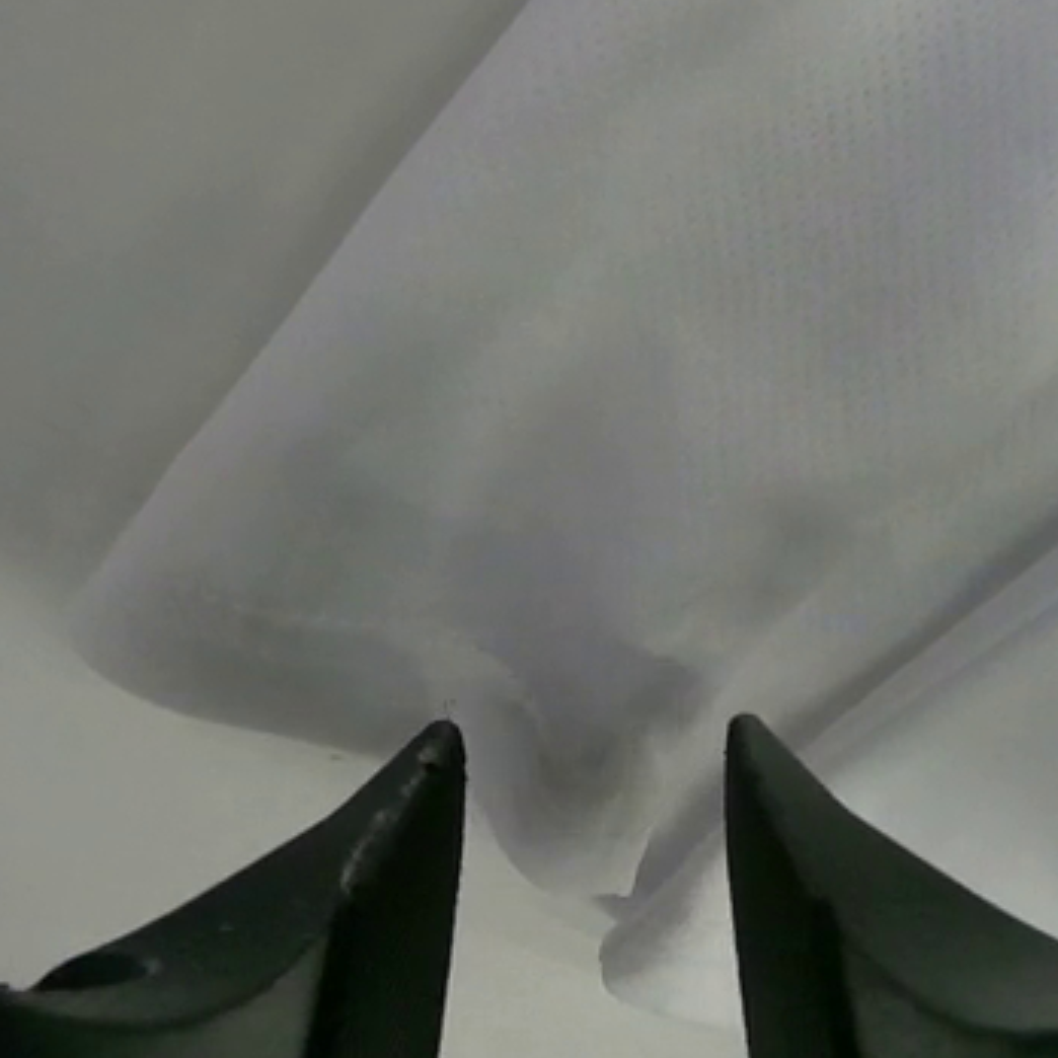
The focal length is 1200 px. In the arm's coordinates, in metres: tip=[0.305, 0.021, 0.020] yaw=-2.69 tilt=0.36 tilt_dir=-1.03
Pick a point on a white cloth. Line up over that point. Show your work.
White cloth: at (880, 202)
Going straight down, the gripper lands at: (588, 686)
Offset right in the picture: about 0.033 m
Offset up in the picture: about 0.063 m
Picture right, in the arm's axes = (cos(yaw), sin(yaw)) = (cos(-2.69), sin(-2.69)) = (-0.900, -0.436)
Picture up, in the arm's axes = (-sin(yaw), cos(yaw)) = (0.436, -0.900)
Move = offset right * picture right + offset up * picture up = 0.033 * (-0.900, -0.436) + 0.063 * (0.436, -0.900) = (-0.002, -0.071) m
New position = tip + move = (0.305, 0.021) + (-0.002, -0.071) = (0.303, -0.050) m
Distance to move = sqrt((-0.002)^2 + (-0.071)^2) = 0.071 m
Already lined up (within 0.02 m)? 0.071 >= 0.02, so no
